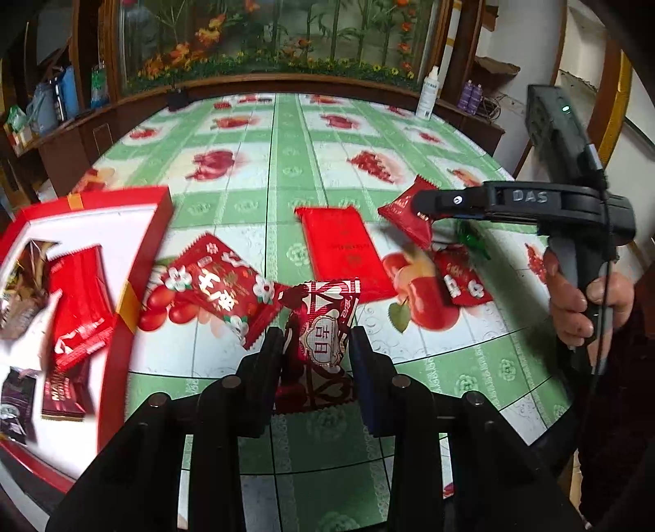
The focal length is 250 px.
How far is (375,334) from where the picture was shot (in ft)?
0.537

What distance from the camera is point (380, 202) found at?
263mm

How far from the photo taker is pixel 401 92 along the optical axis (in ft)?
3.627

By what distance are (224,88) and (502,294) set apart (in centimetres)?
136.6

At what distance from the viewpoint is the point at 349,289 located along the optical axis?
0.415ft

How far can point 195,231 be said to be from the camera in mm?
209

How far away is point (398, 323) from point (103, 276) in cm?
23.5

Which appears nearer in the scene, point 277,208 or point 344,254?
point 344,254

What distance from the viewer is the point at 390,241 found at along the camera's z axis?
0.736 feet

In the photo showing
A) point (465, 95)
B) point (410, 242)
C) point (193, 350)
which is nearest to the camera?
point (193, 350)

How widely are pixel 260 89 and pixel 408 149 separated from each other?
1.034 m

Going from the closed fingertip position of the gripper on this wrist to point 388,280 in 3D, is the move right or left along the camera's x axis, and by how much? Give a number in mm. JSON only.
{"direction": "right", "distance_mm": 54}

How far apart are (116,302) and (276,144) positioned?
29.9 centimetres

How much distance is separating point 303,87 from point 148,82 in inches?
33.86

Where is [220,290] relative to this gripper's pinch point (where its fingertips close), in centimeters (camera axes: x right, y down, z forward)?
(-5.8, -2.1, 1.7)

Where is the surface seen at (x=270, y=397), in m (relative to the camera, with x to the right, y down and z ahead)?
(-0.015, 0.045, 0.078)

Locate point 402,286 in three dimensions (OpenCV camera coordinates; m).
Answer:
(0.070, 0.014, 0.192)

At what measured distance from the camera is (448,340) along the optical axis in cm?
16.4

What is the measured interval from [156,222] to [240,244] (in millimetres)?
79

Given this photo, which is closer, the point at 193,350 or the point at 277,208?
the point at 193,350

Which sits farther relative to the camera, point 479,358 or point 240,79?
point 240,79

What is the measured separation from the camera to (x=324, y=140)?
0.362 metres

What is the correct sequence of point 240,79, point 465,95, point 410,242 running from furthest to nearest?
point 465,95
point 240,79
point 410,242

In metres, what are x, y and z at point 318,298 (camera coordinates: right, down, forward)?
(0.002, 0.014, 0.119)

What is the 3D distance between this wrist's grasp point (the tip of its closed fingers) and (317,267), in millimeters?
59

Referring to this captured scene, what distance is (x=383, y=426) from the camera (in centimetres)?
6.4

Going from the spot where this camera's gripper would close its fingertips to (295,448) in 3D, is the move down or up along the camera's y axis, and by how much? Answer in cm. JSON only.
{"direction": "down", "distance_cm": 6.4}
